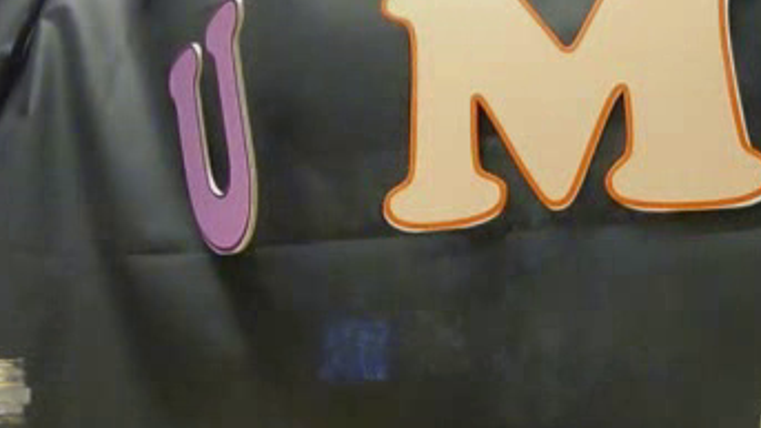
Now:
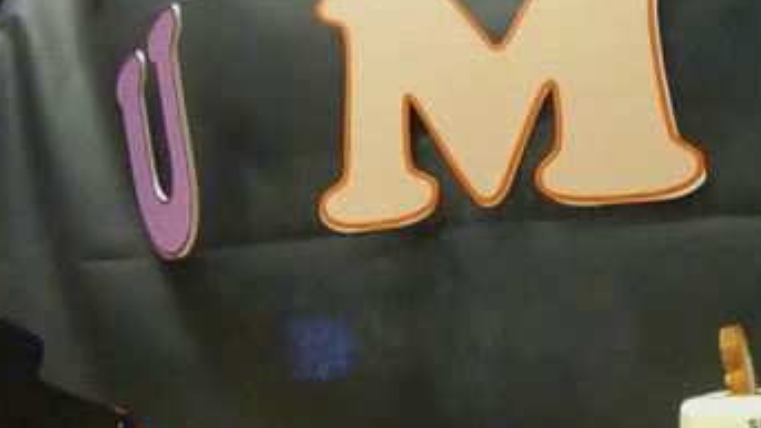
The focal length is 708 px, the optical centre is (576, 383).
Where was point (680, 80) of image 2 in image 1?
[750, 88]
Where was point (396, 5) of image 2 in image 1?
[464, 4]
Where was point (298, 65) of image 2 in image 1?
[360, 62]
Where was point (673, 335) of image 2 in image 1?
[741, 345]
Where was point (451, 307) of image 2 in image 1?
[516, 311]
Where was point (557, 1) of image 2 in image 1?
[628, 4]
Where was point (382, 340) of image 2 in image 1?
[445, 342]
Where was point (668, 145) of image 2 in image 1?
[740, 152]
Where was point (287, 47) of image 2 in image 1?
[349, 43]
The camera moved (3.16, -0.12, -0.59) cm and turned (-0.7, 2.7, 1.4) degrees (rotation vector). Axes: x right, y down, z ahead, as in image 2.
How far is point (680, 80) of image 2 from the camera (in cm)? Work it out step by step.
In image 1: (750, 88)
Lens distortion: too large to triangulate
Estimated depth ≈ 62.4 cm
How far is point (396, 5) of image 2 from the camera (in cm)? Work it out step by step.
In image 1: (464, 4)
Lens distortion: too large to triangulate
Estimated depth ≈ 67.7 cm
